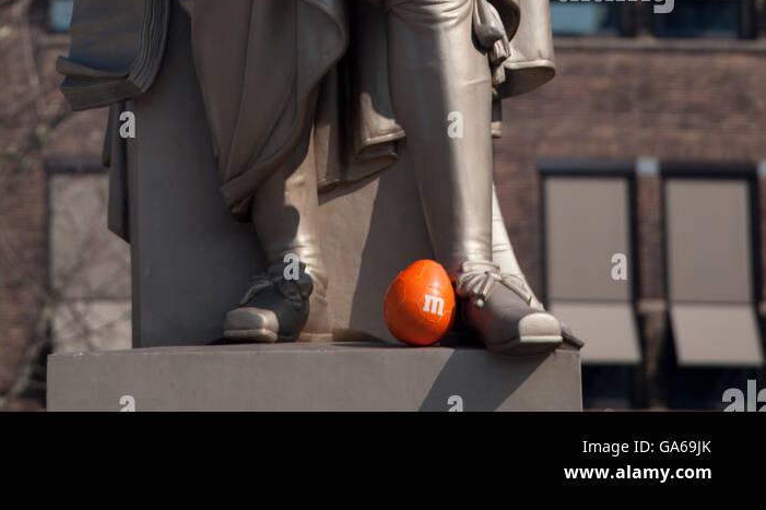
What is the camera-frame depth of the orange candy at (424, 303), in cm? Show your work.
Edges: (419, 260), (419, 347)
True size across the view ≈ 21.4 cm
Apparent size = 347 − 260 = 87 px
Focal length ≈ 5720 px
Depth = focal length × true size ÷ apparent size = 5720 × 21.4 ÷ 87 = 1407.0 cm
